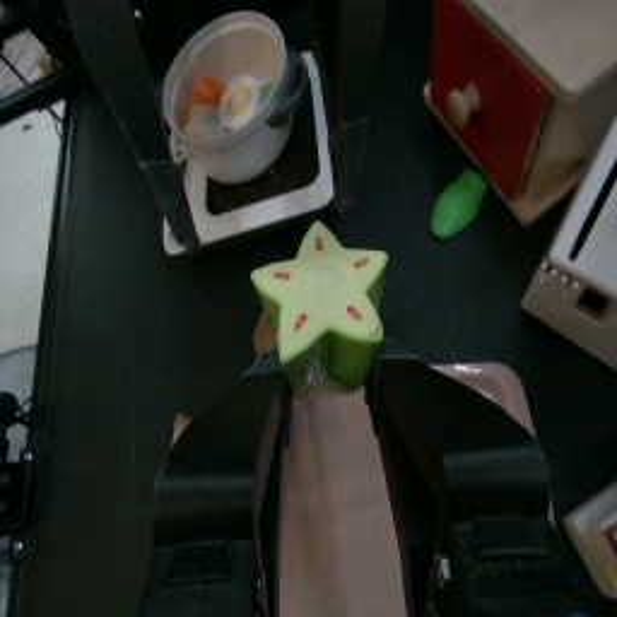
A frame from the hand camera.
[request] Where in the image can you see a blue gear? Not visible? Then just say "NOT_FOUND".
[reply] NOT_FOUND
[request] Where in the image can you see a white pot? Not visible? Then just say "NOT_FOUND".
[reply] x=234, y=92
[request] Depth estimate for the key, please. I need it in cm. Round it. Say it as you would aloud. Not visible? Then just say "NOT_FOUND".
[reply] NOT_FOUND
